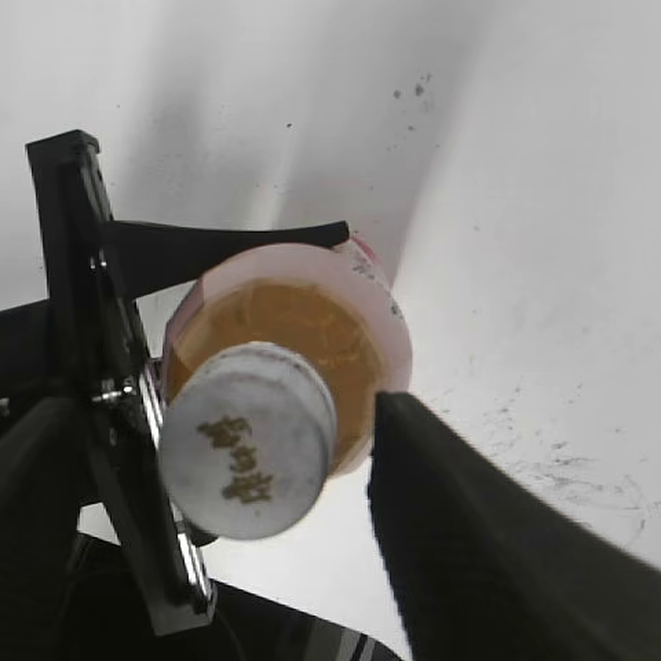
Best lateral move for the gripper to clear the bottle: left.
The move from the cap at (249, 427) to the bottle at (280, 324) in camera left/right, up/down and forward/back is 0.7 cm right, 1.5 cm up and 3.7 cm forward.
